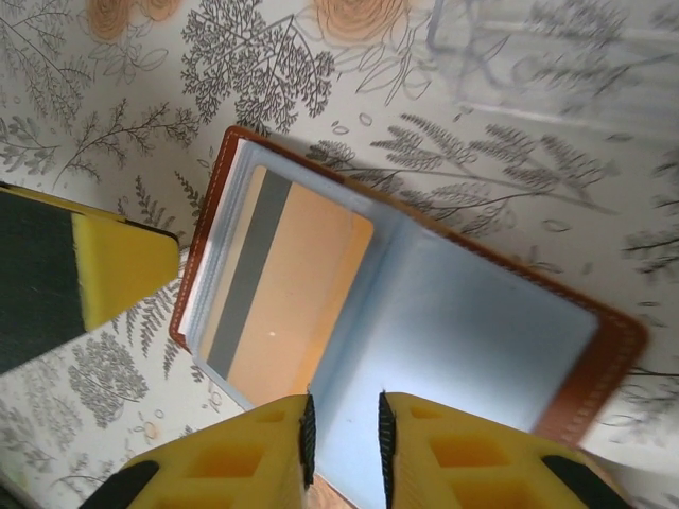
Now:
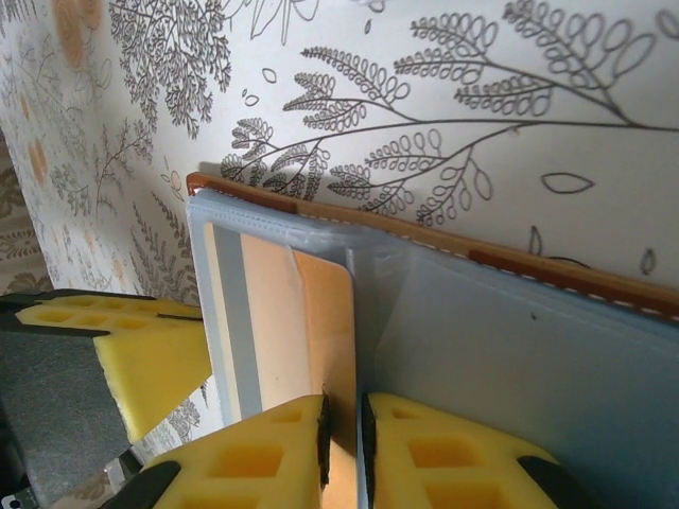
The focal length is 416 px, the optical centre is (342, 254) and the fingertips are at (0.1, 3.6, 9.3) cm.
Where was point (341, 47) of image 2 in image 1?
[433, 121]
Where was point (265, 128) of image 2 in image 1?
[348, 152]
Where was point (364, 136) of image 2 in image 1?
[435, 177]
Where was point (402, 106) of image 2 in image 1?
[468, 166]
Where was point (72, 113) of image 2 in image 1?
[69, 75]
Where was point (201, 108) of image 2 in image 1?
[279, 121]
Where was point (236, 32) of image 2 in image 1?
[342, 83]
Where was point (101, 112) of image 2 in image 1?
[126, 88]
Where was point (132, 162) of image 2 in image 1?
[155, 141]
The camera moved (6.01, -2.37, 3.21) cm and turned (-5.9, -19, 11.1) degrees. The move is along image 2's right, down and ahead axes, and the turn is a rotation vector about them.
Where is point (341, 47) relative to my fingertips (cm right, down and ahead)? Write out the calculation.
Match in image 1: (433, 121)
Lens distortion: small
Corrected for the turn = (433, 121) rotated by (5.9, 19, -11.1) degrees = (563, 17)
Shift in x = 563 - 341 = 222 px
Pixels from centre = 563 - 342 = 221 px
Depth = (focal length · move right - pixels from centre · move ahead) / shift = (416 · 6.01 - 221 · 3.21) / 222 = (2500.16 - 709.41) / 222 = 1790.75 / 222 = 8.1 cm
Right of the camera = (x - centre x) · depth / focal length = (341 - 342) · 8.1 / 416 = 0.0 cm
Down from the camera = (y - centre y) · depth / focal length = (47 - 254) · 8.1 / 416 = -4.0 cm
From the fingertips = (right, down, depth) - fingertips = (0.0, -4.0, 8.1) - (0.1, 3.6, 9.3) = (-0.1, -7.6, -1.2) cm
If I closed now, would that point be between the fingertips? no
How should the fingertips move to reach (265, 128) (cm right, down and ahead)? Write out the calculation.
Match in image 1: (348, 152)
Lens distortion: small
Corrected for the turn = (348, 152) rotated by (5.9, 19, -11.1) degrees = (467, 85)
Shift in x = 467 - 265 = 202 px
Pixels from centre = 467 - 342 = 125 px
Depth = (focal length · move right - pixels from centre · move ahead) / shift = (416 · 6.01 - 125 · 3.21) / 202 = (2500.16 - 401.25) / 202 = 2098.91 / 202 = 10.4 cm
Right of the camera = (x - centre x) · depth / focal length = (265 - 342) · 10.4 / 416 = -1.9 cm
Down from the camera = (y - centre y) · depth / focal length = (128 - 254) · 10.4 / 416 = -3.2 cm
From the fingertips = (right, down, depth) - fingertips = (-1.9, -3.2, 10.4) - (0.1, 3.6, 9.3) = (-2.0, -6.8, 1.1) cm
If I closed now, would that point be between the fingertips? no
